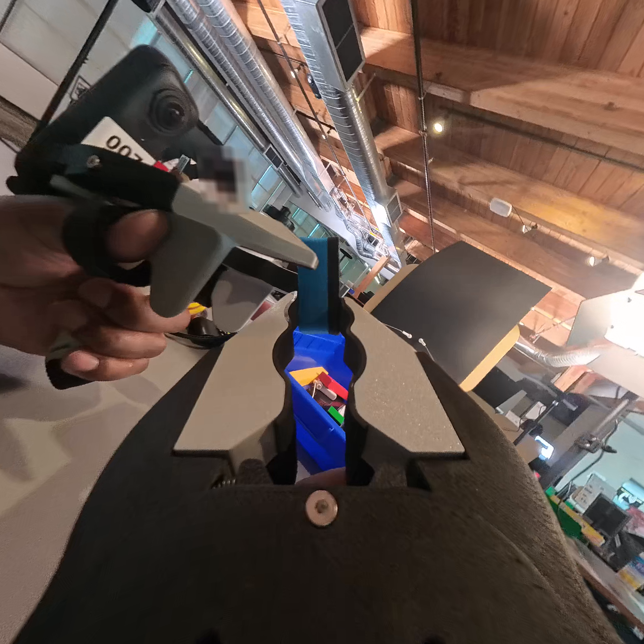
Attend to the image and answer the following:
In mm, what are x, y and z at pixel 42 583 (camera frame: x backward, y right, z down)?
(-106, -110, 103)

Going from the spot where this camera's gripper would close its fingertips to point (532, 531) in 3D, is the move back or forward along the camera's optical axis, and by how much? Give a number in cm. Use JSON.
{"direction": "back", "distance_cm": 10.2}

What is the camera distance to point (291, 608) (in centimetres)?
4.0

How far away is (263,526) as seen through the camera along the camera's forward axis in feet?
0.156

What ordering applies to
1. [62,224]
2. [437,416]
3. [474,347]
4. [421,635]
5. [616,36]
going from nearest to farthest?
[421,635], [437,416], [62,224], [474,347], [616,36]

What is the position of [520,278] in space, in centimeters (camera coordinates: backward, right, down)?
(-74.4, 54.5, -12.1)

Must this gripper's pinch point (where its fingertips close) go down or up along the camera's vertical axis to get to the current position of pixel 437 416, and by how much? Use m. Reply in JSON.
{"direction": "down", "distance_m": 0.040}

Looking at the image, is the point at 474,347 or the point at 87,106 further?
the point at 474,347

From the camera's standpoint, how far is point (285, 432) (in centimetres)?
7.3

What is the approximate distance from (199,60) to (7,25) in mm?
2370

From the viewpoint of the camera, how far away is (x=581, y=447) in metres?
0.595

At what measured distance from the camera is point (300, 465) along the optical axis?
0.277 m

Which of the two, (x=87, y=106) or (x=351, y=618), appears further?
(x=87, y=106)

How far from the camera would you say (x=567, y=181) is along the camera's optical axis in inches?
112.98

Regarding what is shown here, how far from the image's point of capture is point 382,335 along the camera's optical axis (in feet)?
0.337

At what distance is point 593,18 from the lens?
1765 millimetres

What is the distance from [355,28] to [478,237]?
10.662 ft

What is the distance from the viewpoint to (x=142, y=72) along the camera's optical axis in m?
0.156

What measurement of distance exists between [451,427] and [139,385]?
240 mm

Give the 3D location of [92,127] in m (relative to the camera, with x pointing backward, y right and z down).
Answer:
(-0.154, -0.131, -0.111)

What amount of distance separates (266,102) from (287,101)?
1.340 feet

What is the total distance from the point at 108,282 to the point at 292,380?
0.651ft

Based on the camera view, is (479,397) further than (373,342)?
Yes

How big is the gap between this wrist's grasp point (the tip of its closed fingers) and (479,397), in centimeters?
204.5

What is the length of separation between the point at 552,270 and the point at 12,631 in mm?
5142

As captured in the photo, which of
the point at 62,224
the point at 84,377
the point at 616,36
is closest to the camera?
the point at 62,224

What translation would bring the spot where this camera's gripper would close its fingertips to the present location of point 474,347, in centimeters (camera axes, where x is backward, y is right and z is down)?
(-48.8, 36.3, 7.5)
